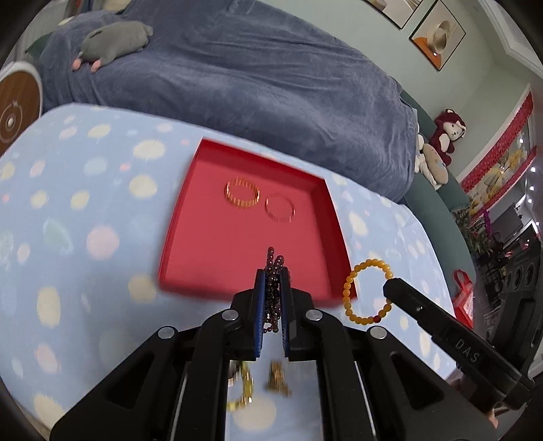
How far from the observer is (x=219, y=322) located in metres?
0.074

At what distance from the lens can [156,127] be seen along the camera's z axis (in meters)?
0.351

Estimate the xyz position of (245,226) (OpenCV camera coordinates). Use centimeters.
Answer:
(-3.9, 0.8, 30.5)

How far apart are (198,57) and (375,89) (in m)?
1.177

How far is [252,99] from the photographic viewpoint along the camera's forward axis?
75.1cm

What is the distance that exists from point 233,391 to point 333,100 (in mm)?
1308

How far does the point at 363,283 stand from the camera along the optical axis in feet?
1.117

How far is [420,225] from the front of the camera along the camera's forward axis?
2.140 feet

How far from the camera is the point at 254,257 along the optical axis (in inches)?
11.02

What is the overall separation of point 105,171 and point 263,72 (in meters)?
1.003

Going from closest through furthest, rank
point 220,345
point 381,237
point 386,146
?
point 220,345, point 381,237, point 386,146

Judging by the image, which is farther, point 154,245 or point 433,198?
point 433,198

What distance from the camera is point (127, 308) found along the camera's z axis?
16.8 centimetres

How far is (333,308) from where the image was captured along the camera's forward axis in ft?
0.902

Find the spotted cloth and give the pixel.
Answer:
[68,237]

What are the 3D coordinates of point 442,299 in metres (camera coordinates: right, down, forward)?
(0.516, 0.238, 0.443)

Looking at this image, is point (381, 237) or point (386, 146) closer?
point (381, 237)

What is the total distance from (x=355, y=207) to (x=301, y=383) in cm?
40.4

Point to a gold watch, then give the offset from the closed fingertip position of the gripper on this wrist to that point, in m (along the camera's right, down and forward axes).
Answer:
(278,377), offset (0.008, 0.142, 0.058)

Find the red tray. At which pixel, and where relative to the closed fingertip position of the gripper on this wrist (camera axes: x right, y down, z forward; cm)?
(210, 258), offset (-7.6, 1.2, 11.9)

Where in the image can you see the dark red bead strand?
[273, 271]
